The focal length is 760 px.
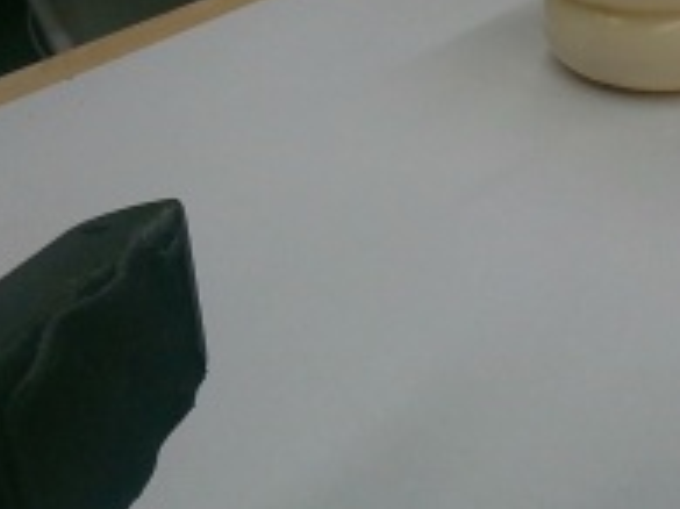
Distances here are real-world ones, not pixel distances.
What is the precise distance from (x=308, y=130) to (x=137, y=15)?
160.2 cm

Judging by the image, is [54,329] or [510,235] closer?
[54,329]

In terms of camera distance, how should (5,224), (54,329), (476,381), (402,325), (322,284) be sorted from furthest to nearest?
(5,224)
(322,284)
(402,325)
(476,381)
(54,329)

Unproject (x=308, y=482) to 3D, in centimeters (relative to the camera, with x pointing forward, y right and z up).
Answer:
(17.9, -0.7, -5.3)

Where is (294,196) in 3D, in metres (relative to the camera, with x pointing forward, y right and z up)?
(0.279, -0.015, 0.020)

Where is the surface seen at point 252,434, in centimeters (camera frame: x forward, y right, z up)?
(19.5, -2.1, -4.5)

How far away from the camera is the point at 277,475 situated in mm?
183

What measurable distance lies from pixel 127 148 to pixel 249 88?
6.1cm

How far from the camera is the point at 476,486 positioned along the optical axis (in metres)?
0.166

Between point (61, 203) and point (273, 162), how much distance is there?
82mm

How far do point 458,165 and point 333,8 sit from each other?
189mm

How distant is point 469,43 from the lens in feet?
1.154

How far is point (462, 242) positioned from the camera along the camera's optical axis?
236 millimetres

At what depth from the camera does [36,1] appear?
64.33 inches

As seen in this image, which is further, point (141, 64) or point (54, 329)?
point (141, 64)

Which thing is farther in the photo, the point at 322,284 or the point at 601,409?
the point at 322,284

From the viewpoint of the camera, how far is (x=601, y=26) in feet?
0.881

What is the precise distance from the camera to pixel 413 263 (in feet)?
0.766

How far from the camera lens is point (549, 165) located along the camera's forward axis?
0.257m

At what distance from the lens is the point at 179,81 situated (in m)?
0.383

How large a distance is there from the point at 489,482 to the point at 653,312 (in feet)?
0.220

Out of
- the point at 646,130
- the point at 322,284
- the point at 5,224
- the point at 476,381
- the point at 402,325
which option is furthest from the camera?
the point at 5,224

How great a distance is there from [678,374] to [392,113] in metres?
0.174
